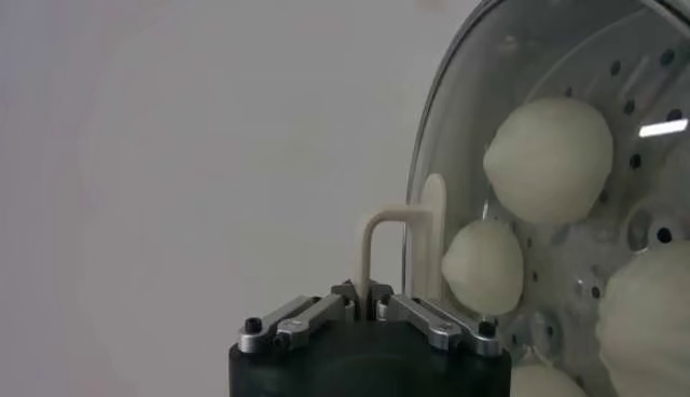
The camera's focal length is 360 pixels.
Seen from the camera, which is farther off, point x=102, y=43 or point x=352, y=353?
Point x=102, y=43
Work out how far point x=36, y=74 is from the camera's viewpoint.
462 mm
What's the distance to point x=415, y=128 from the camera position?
498 mm
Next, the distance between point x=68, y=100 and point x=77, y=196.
128 mm
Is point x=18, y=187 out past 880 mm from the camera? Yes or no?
No
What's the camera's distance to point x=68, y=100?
467 mm
